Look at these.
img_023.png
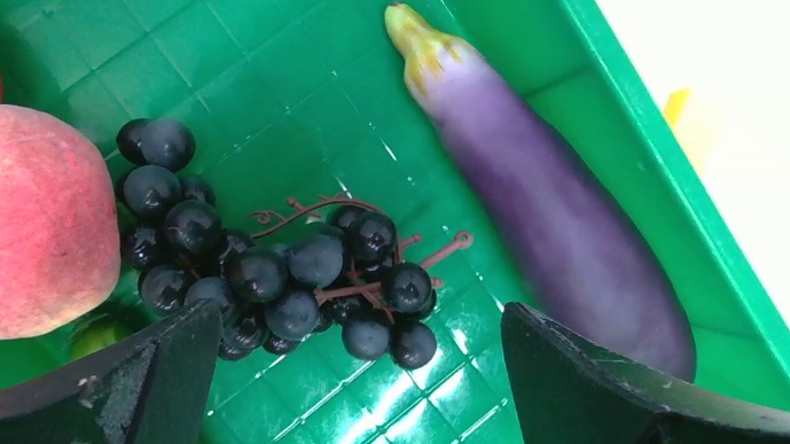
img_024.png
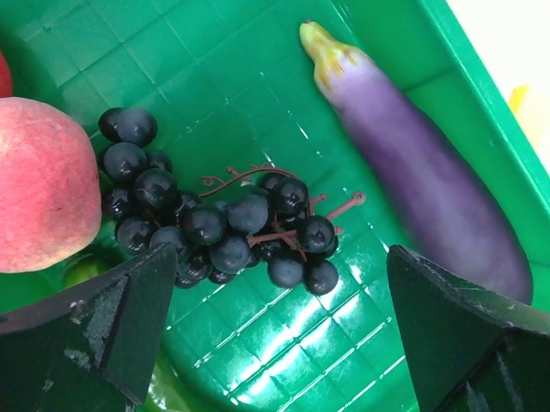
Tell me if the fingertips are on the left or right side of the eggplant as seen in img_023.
left
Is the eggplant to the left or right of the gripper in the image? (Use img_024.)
right
